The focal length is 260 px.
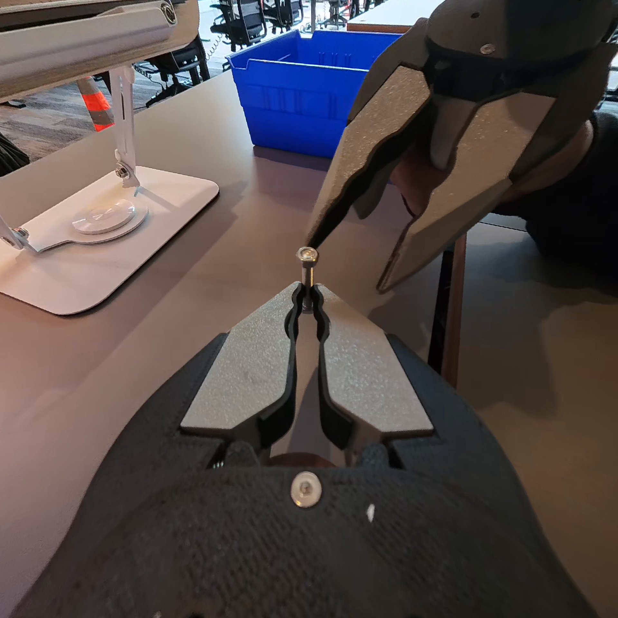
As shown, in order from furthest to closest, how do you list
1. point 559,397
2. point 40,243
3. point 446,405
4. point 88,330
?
point 40,243
point 88,330
point 559,397
point 446,405

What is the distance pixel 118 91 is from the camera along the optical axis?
0.246 m

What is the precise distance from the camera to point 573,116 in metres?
0.101

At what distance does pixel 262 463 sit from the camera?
0.463 feet

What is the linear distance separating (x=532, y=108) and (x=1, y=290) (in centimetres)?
39.2

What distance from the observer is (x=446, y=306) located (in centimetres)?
22.8

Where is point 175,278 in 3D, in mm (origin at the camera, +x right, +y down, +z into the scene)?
(-125, -29, 243)

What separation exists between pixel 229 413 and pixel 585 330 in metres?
0.275

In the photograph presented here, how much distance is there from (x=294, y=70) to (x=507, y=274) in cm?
32.4

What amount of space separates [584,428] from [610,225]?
151 mm

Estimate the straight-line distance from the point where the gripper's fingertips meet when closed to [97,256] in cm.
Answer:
23.7

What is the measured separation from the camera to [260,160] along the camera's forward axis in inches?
14.97

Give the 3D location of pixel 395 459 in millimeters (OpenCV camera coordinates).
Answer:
(20, 35, 60)

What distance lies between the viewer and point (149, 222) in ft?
0.947

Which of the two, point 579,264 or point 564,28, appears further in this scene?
point 579,264

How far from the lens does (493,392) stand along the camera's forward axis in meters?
0.177

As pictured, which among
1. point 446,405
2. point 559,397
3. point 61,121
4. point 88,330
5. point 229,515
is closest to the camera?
point 229,515

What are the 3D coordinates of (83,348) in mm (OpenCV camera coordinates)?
(-175, 31, 201)

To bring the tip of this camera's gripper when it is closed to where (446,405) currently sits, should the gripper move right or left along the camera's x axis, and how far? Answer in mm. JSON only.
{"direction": "right", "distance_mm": 37}

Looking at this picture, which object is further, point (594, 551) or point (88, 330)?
point (88, 330)

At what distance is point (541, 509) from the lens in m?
0.140

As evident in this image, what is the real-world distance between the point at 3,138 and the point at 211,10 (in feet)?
11.804

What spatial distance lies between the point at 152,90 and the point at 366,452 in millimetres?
4152

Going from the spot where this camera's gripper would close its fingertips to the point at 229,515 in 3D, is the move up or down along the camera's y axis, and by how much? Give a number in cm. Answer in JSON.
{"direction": "down", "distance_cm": 5.2}

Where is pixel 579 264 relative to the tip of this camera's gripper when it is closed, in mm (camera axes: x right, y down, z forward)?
(256, -27, 93)

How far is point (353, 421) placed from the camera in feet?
0.219

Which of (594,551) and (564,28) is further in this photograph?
(594,551)
